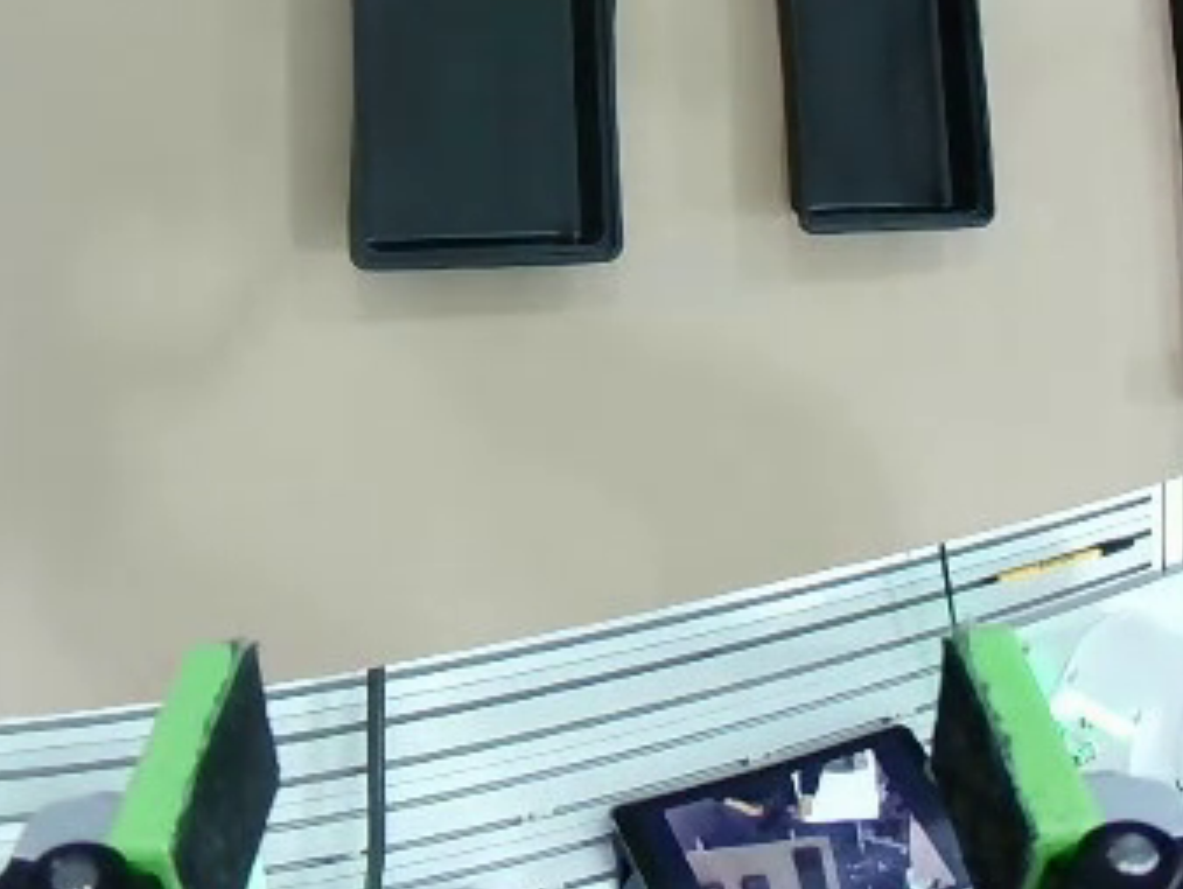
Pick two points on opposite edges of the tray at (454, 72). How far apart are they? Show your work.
Real size ~ 12.9 cm
Edge pixels: (356, 74), (612, 71)
Size in the image = sqrt((612 - 356)**2 + (74 - 71)**2) = 256 px
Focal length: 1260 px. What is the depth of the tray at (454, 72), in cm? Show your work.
Distance from the camera = focal length * real size / size in the image = 1260 * 12.9 / 256 = 63.5 cm
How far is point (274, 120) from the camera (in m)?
0.596
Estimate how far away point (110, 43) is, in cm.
56.4
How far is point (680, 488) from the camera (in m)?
0.681
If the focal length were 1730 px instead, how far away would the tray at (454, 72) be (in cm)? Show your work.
Distance from the camera = focal length * real size / size in the image = 1730 * 12.9 / 256 = 87.2 cm
